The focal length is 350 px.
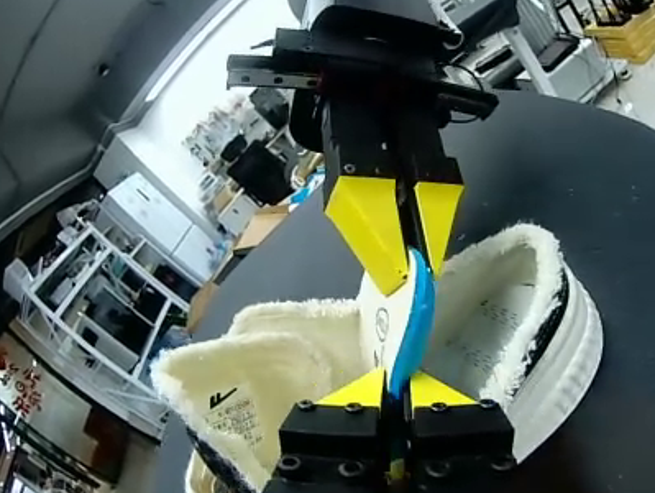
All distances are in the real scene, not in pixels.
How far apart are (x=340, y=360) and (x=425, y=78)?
0.130 metres

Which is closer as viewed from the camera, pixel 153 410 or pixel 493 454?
pixel 493 454

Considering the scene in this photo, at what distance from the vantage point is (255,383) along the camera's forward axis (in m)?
0.122

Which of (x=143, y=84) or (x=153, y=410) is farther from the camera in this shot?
(x=143, y=84)

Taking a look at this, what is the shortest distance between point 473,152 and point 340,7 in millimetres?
216

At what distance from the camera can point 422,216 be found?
120 mm

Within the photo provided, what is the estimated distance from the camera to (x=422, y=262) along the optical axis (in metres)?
0.111

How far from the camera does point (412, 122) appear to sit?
0.146 meters

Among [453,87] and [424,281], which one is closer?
[424,281]

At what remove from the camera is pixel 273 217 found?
1626mm

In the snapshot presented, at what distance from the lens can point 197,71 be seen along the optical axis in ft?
13.828

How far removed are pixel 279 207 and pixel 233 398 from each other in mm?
1613

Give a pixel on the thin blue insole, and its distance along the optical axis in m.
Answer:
(416,322), 0.099 m

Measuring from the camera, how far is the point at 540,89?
1.141 m

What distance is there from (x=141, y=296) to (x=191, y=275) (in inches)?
29.13

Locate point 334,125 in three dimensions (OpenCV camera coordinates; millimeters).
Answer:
(1, -49, 135)

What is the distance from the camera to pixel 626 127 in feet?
0.530

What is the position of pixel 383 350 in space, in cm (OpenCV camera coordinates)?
(1.8, 3.5, 11.2)
